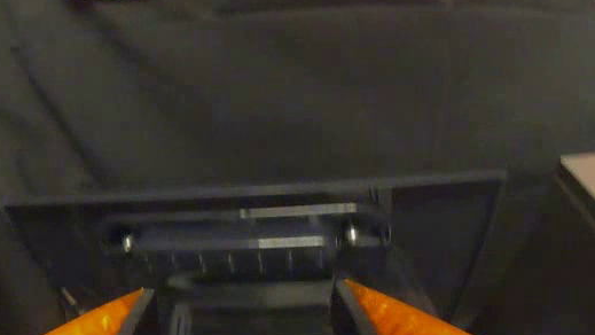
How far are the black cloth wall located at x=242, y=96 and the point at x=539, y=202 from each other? approx. 60 centimeters
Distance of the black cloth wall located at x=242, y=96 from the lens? approx. 53 centimeters
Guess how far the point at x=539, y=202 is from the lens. approx. 61 centimeters
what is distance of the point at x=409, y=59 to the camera approx. 49 centimeters
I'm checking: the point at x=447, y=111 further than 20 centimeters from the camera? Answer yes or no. yes
